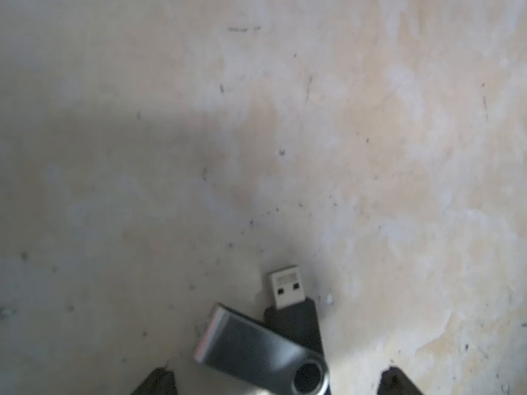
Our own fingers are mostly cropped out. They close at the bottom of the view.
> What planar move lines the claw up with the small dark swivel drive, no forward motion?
Relative to where the gripper currently aims, the small dark swivel drive lies 0.2 cm right and 1.2 cm up.
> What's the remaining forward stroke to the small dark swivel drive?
Counting only the direction the gripper points, the small dark swivel drive is ahead of the jaw tips by 1.3 cm.
